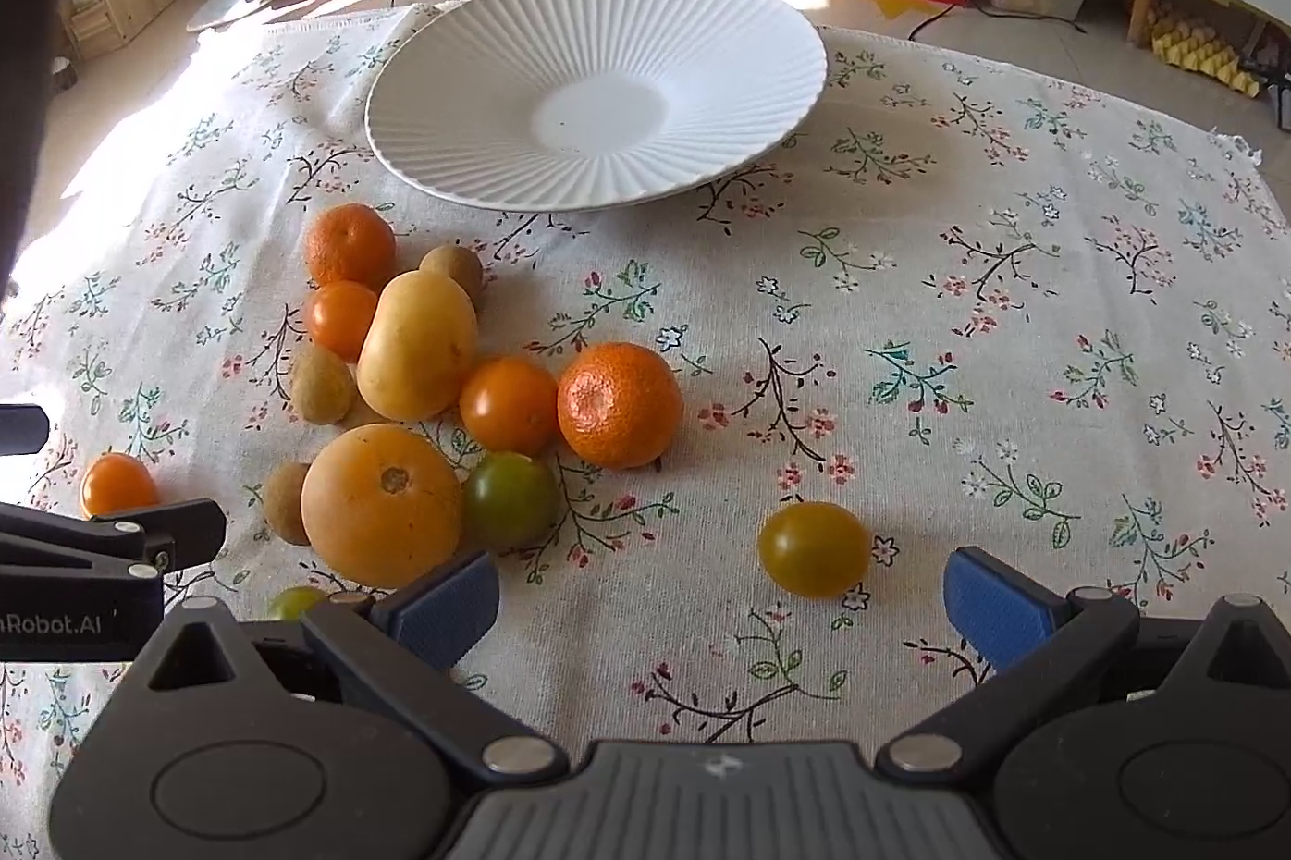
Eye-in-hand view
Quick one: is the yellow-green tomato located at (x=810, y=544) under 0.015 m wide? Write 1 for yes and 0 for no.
0

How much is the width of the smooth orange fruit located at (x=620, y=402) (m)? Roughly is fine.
roughly 0.04 m

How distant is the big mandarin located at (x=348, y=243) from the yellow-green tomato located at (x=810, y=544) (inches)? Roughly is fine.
Best guess: 8 in.

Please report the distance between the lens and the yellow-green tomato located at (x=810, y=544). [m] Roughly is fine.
It's about 0.18 m away.

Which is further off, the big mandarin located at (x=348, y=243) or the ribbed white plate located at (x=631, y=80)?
Probably the ribbed white plate.

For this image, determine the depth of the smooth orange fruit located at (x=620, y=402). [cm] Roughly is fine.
19 cm or so.

